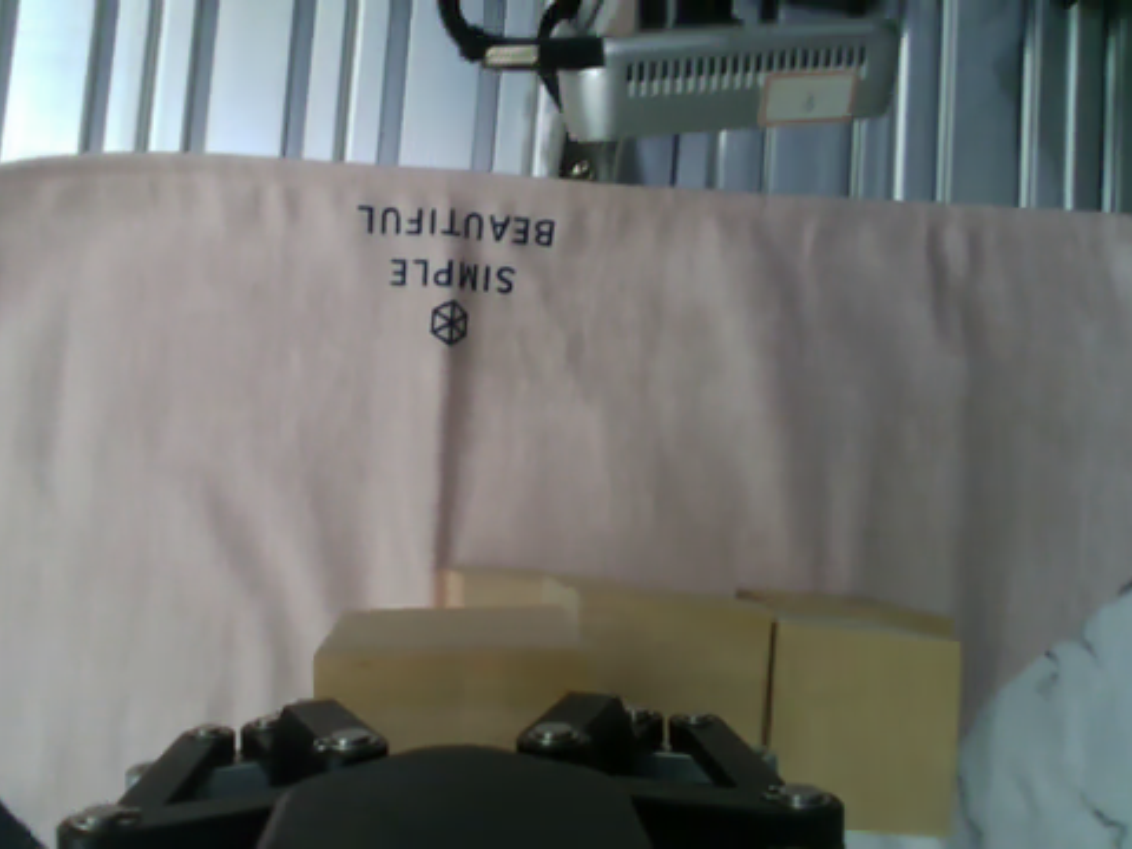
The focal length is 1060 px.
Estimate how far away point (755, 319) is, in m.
0.45
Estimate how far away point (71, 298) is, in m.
0.43
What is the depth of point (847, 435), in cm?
45.5
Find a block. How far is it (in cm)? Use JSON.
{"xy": [866, 685], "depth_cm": 32.9}
